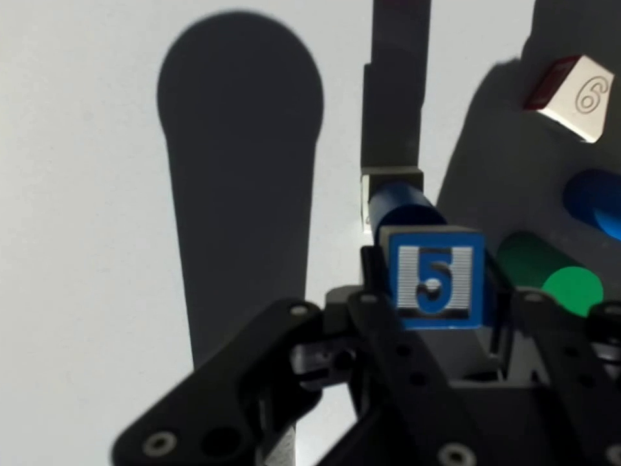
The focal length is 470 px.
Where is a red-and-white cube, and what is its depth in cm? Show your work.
Position in the image: (569, 98)
Edge pixels: (544, 77), (606, 109)
Size in pixels = √((606 − 544)² + (109 − 77)²) = 70 px
Real size ≈ 3.3 cm
Depth = focal length × real size / size in pixels = 470 × 3.3 / 70 = 22.2 cm
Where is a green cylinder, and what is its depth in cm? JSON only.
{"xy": [537, 266], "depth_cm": 22.4}
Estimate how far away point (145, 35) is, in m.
0.243
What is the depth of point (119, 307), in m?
0.282
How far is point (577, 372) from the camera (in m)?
0.091
